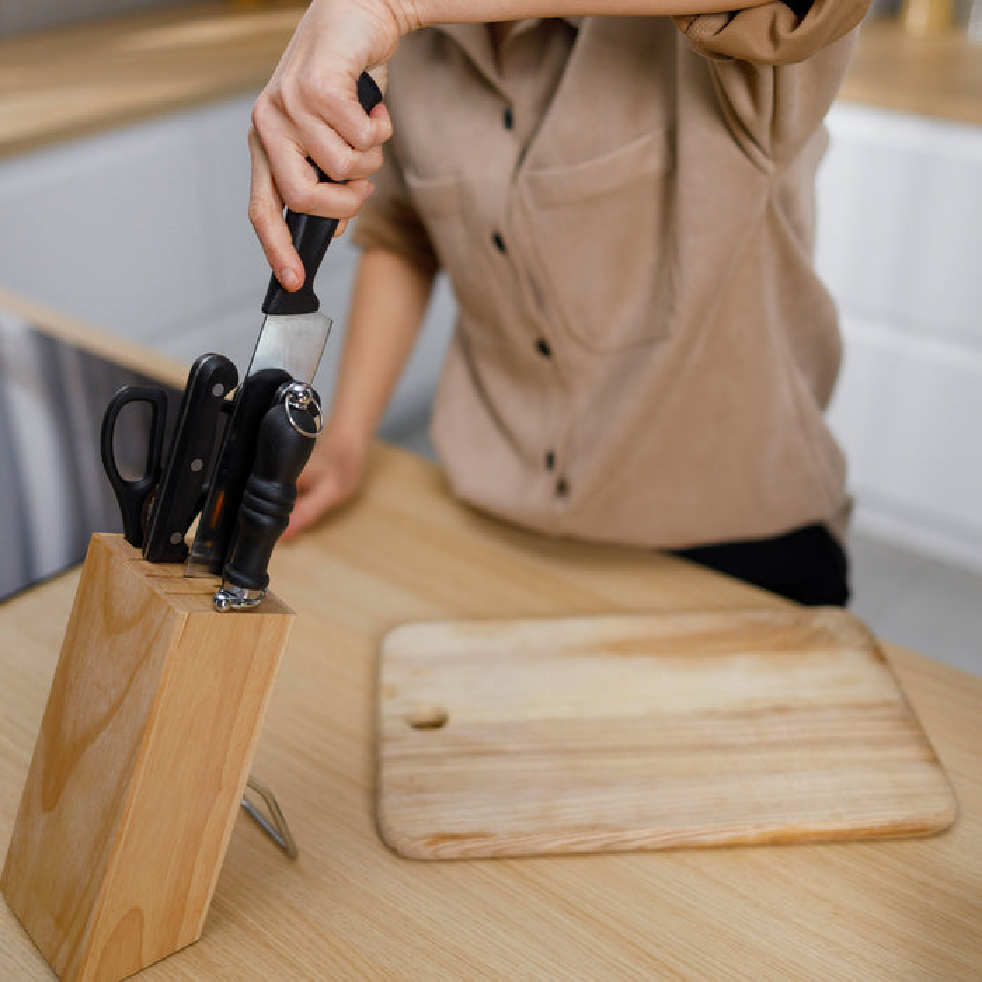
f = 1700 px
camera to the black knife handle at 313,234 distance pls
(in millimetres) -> Approximately 895 millimetres.
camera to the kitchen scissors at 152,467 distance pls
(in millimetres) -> Approximately 882 millimetres.
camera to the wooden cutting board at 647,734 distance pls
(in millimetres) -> Approximately 1027 millimetres.
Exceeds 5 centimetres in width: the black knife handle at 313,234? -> No.
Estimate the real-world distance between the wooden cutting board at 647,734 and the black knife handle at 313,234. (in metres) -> Approximately 0.364 metres.
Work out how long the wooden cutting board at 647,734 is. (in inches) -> Approximately 13.0 inches.
